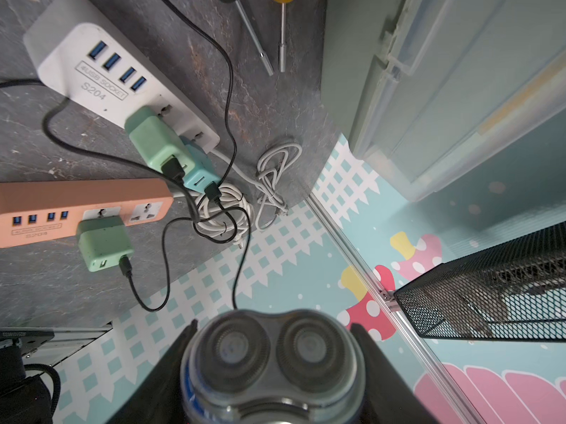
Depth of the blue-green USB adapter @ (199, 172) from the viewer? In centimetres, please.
22 centimetres, roughly.
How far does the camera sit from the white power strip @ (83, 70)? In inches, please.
Estimated at 5 inches.
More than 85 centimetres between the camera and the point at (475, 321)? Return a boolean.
False
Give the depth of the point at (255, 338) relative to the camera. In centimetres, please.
The depth is 6 centimetres.
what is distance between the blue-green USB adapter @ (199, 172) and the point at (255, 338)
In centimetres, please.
About 18 centimetres.
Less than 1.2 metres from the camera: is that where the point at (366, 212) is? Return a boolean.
True
